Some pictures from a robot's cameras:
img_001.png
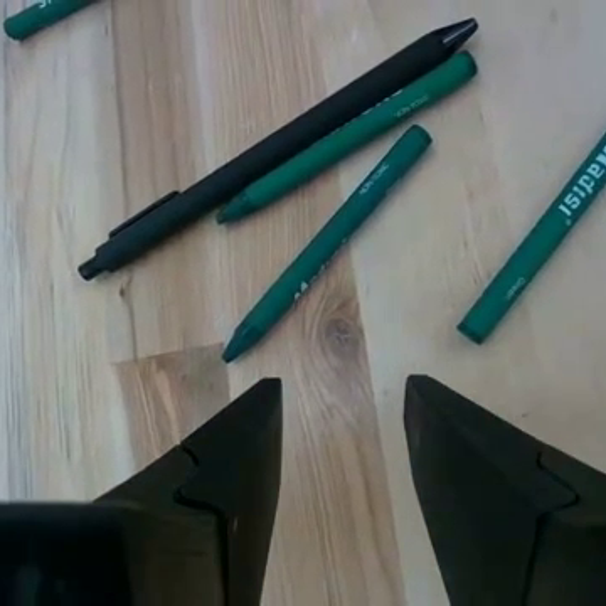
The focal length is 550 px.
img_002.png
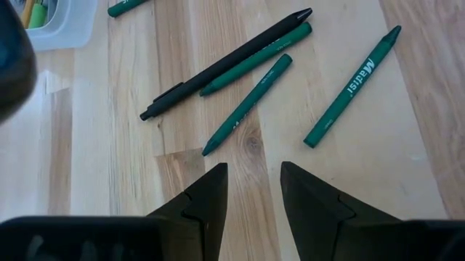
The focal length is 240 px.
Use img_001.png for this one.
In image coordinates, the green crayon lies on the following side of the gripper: right.
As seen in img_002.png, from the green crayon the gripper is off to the left.
